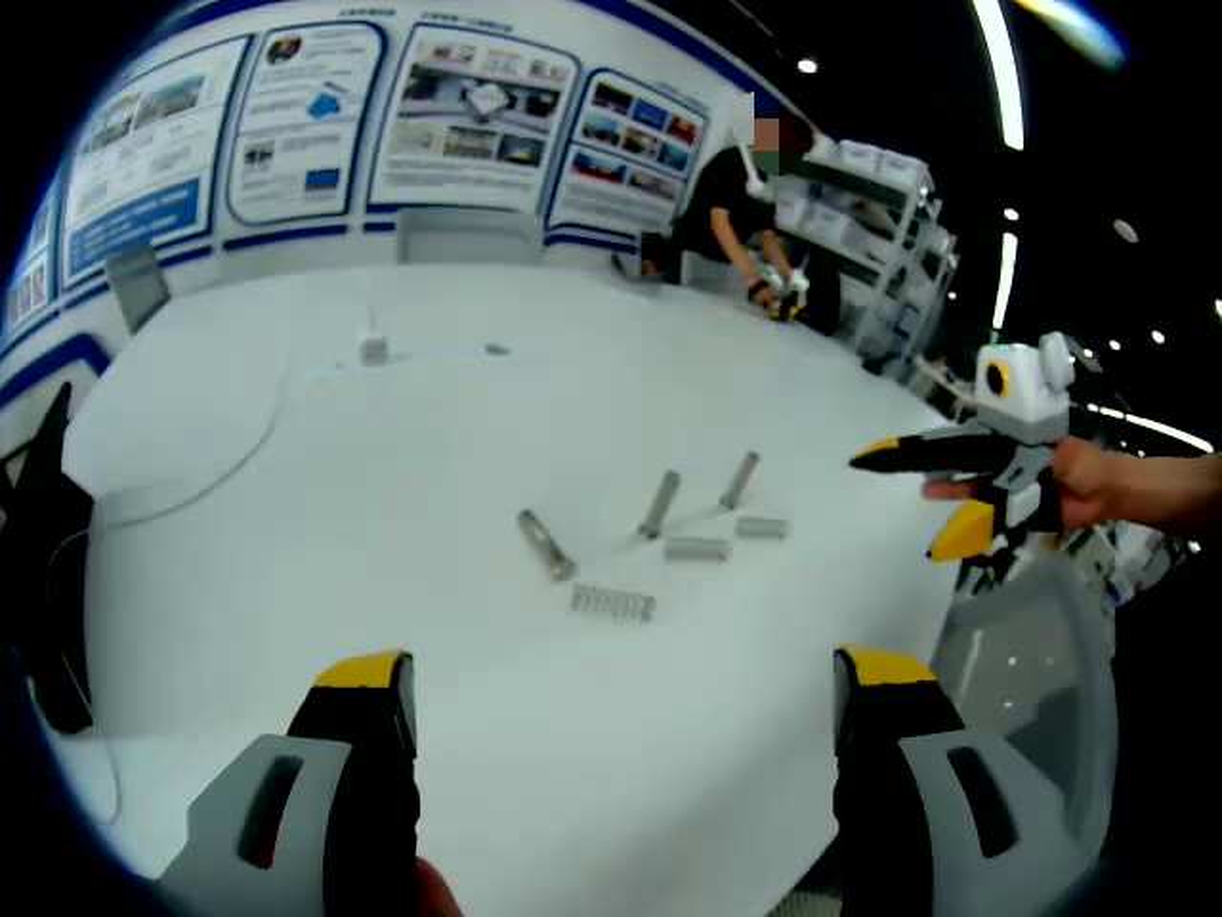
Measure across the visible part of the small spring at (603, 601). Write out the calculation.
True size ≈ 5.1 cm
Edges: (574, 596), (653, 610)
Apparent size = √((653 − 574)² + (610 − 596)²) = 80 px
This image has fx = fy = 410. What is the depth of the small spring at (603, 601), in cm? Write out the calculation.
Distance from the camera = focal length × true size ÷ apparent size = 410 × 5.1 ÷ 80 = 26.1 cm
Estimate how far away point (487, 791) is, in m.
0.136
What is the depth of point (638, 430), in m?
0.431
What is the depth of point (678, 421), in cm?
47.5
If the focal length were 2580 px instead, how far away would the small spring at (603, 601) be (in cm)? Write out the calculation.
Distance from the camera = focal length × true size ÷ apparent size = 2580 × 5.1 ÷ 80 = 164.5 cm
